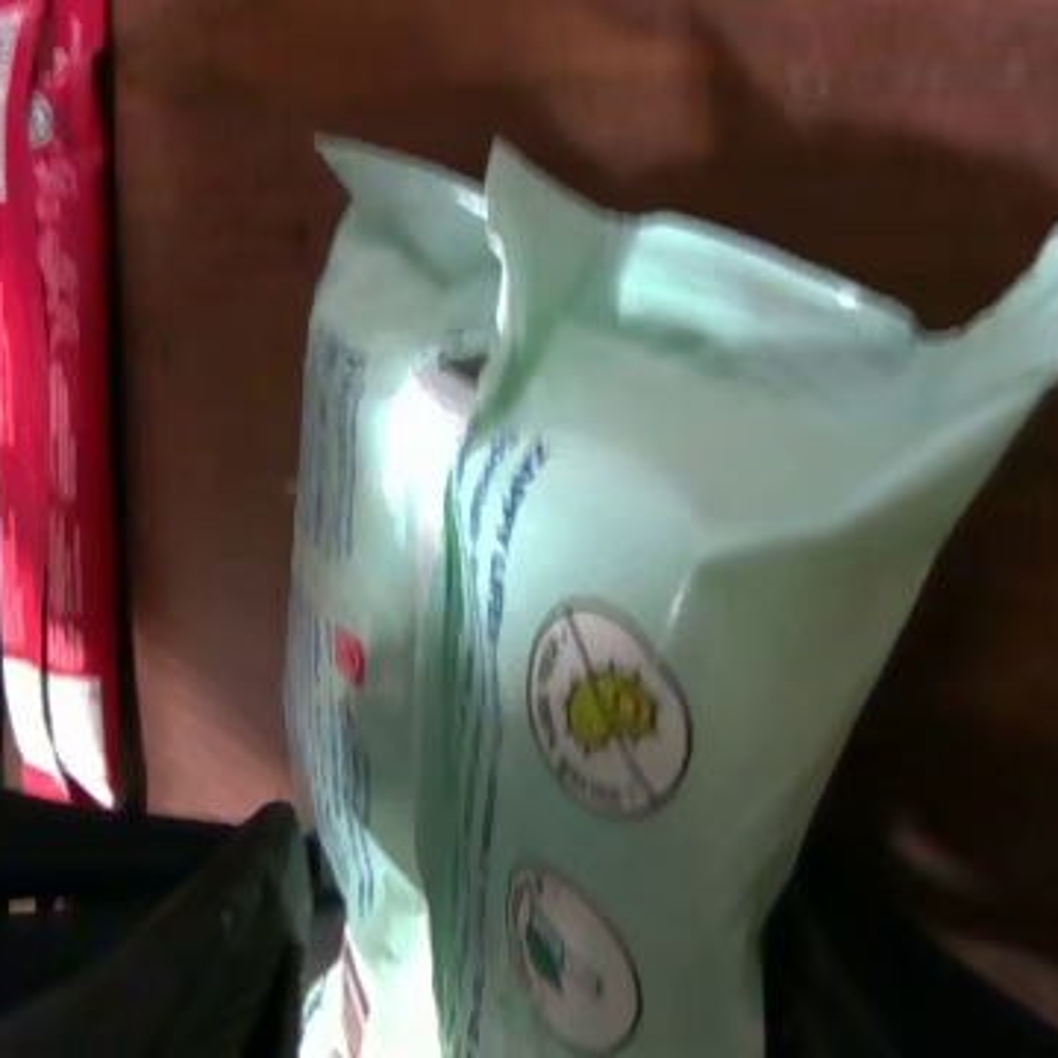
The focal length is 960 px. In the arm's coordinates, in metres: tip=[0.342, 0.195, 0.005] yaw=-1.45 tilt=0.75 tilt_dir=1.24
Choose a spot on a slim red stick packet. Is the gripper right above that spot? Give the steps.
Slim red stick packet: pixel (42, 107)
Where the gripper would land: (491, 874)
Gap right in the picture ≈ -0.104 m
Gap up in the picture ≈ 0.094 m
Picture right, in the arm's axes = (cos(yaw), sin(yaw)) = (cos(-1.45), sin(-1.45)) = (0.121, -0.993)
Picture up, in the arm's axes = (-sin(yaw), cos(yaw)) = (0.993, 0.121)
Move = gap right × picture right + gap up × picture up = -0.104 × (0.121, -0.993) + 0.094 × (0.993, 0.121) = (0.081, 0.115) m
Goal = tip + move = (0.342, 0.195) + (0.081, 0.115) = (0.423, 0.310) m
Distance to move = √(0.081² + 0.115²) = 0.141 m
Lined up (within 0.02 m)? 0.141 ≥ 0.02, so no
